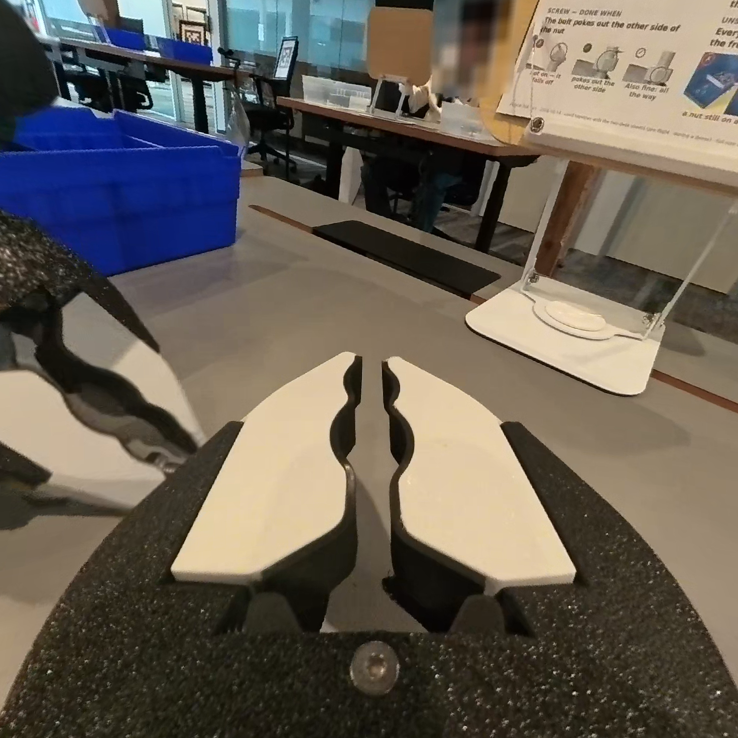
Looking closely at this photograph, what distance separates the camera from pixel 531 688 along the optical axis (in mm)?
44

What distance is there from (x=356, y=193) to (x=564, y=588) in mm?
3130

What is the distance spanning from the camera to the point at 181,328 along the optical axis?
322 millimetres

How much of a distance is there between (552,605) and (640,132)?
40.7cm

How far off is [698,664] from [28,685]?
85 mm

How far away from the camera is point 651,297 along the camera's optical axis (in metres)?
2.69

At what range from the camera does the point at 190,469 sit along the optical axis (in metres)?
0.08

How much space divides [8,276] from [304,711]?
181 mm

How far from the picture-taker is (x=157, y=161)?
36.2 centimetres

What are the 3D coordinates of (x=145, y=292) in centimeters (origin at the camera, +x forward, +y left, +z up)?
(36.2, 19.5, 6.5)

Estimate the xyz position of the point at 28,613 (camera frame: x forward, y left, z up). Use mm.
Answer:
(148, 126, -91)

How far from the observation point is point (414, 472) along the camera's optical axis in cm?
8.0

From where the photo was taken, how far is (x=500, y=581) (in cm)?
6.0

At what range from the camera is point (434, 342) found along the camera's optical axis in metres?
0.36

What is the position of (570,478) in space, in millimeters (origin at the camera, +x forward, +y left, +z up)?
(78, -40, -22)

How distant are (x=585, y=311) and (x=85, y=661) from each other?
48.5 centimetres

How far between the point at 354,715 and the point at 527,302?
46.6cm

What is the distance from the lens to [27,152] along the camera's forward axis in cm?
28.5
